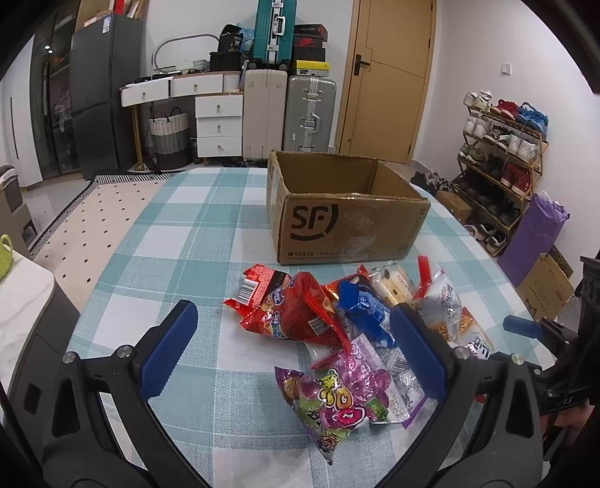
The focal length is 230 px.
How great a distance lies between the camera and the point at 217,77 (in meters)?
1.534

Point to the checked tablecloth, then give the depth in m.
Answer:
(180, 233), 0.401 m

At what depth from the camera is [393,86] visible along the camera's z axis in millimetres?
2139

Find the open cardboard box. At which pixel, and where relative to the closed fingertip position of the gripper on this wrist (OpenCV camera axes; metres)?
(349, 225), offset (0.084, -0.051, 0.209)

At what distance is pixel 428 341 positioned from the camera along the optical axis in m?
0.071

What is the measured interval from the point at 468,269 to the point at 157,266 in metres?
0.618

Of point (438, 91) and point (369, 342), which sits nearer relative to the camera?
point (369, 342)

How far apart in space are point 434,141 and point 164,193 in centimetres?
288.9

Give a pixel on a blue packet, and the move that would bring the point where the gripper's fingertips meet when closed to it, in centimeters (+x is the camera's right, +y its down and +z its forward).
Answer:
[364,308], offset (7.4, 4.0, 9.3)

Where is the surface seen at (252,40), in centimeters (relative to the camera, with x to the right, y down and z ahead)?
(-36.6, -172.8, 146.6)

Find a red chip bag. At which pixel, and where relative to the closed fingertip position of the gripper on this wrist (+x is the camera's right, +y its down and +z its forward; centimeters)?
(289, 312), offset (-0.4, 3.6, 7.7)

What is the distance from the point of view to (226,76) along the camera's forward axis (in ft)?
5.147

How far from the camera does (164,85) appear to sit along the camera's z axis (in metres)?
1.411

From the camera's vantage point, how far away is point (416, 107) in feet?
7.503

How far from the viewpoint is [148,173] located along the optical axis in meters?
1.855

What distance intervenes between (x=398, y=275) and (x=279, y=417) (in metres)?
0.251

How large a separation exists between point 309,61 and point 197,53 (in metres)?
1.125

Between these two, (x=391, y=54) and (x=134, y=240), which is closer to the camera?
(x=134, y=240)

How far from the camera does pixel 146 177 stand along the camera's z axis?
181.2 centimetres

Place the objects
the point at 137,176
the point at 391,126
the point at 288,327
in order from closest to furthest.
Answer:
the point at 288,327
the point at 137,176
the point at 391,126

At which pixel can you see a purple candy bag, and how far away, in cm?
[338, 402], 16.2 cm

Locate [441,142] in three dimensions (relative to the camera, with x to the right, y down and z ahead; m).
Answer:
(1.744, -1.101, 2.142)
